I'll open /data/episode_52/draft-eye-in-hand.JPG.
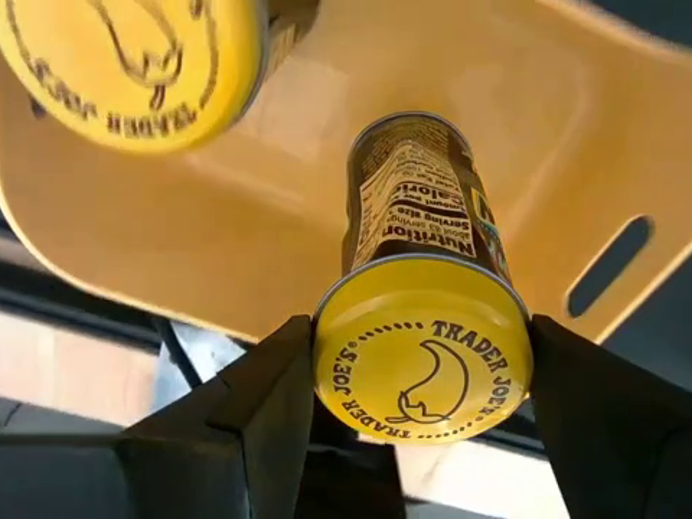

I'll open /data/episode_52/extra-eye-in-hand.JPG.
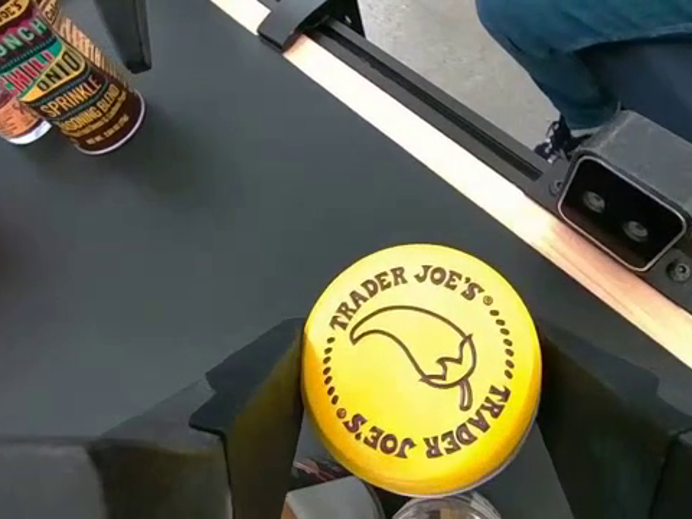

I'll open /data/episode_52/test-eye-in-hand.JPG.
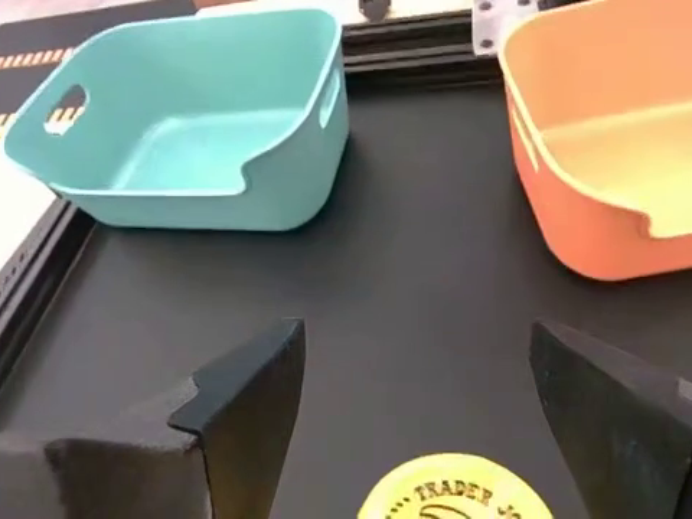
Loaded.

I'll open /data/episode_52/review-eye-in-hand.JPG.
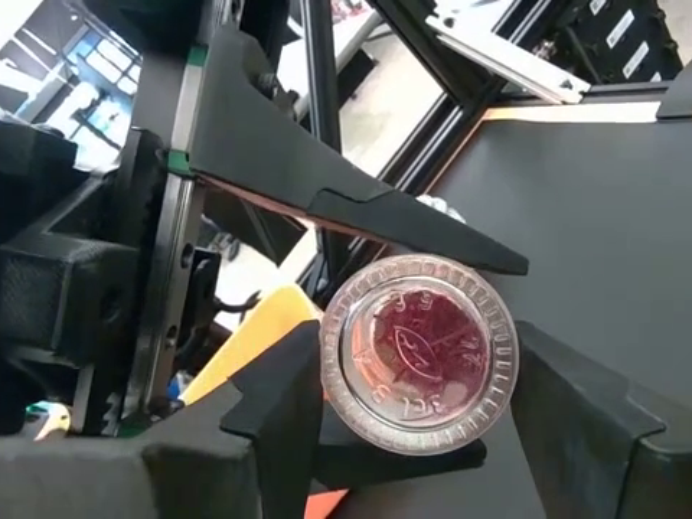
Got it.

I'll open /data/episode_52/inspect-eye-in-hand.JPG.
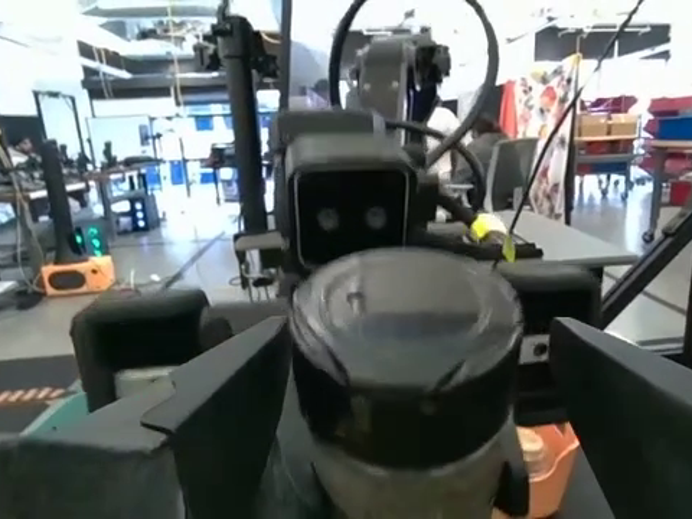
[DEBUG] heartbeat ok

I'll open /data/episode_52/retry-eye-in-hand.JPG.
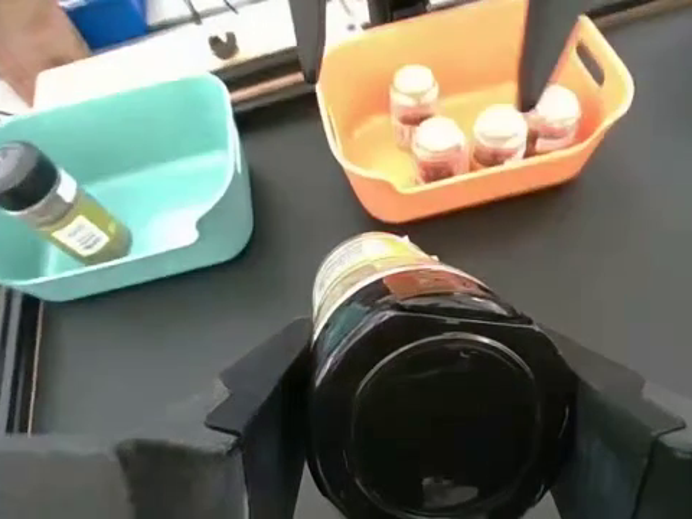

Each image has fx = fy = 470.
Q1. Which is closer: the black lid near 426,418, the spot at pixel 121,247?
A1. The black lid near 426,418

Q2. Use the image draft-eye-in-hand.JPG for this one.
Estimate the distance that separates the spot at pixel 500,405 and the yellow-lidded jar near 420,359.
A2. Approximately 2.1 centimeters

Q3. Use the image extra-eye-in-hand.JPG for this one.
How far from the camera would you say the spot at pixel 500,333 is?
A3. Approximately 8.7 centimeters

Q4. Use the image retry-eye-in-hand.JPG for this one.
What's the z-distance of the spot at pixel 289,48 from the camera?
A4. Approximately 47.3 centimeters

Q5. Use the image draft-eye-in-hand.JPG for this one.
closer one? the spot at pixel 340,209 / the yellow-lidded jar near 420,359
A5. The yellow-lidded jar near 420,359

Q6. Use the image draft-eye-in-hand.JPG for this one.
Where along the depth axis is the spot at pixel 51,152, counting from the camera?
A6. Approximately 15.2 centimeters

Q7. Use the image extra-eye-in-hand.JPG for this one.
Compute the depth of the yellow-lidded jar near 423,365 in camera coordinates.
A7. Approximately 8.8 centimeters

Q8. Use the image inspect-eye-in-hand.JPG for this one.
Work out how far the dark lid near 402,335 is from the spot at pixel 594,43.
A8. Approximately 543.5 centimeters

